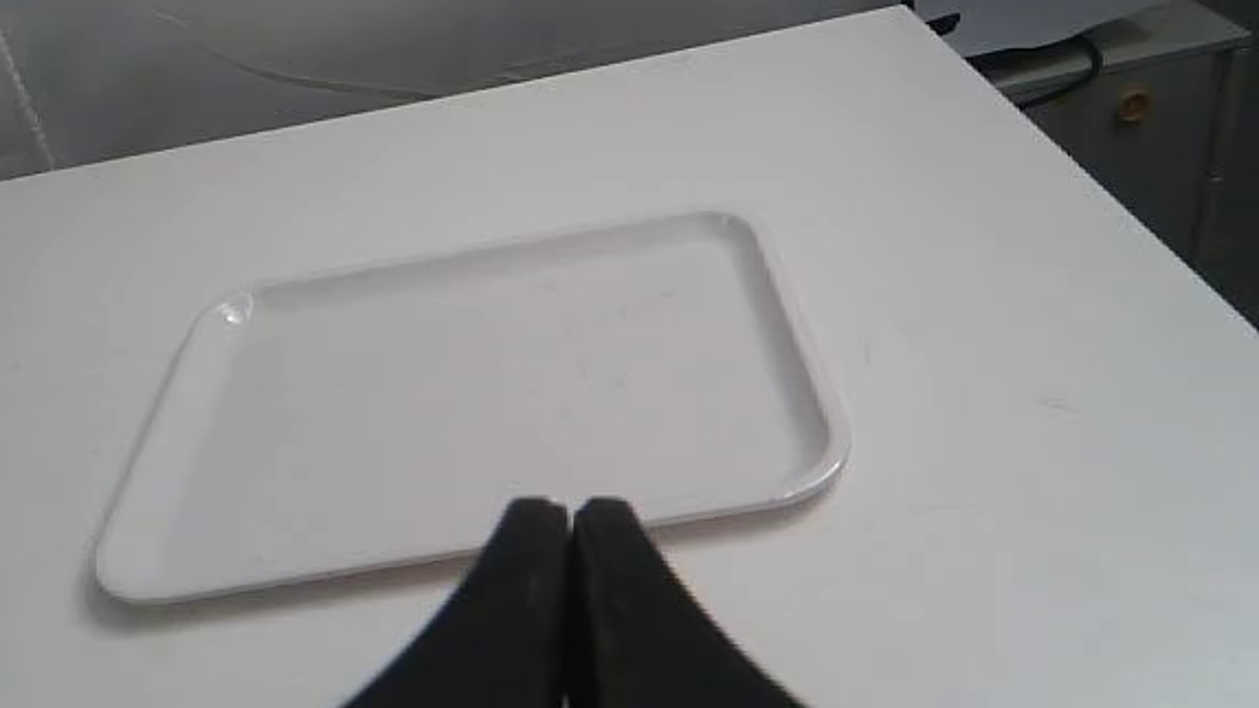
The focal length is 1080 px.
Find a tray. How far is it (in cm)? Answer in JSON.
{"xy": [493, 396], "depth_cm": 44.1}
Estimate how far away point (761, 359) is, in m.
0.432
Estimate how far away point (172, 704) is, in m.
0.338
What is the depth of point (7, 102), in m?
0.788
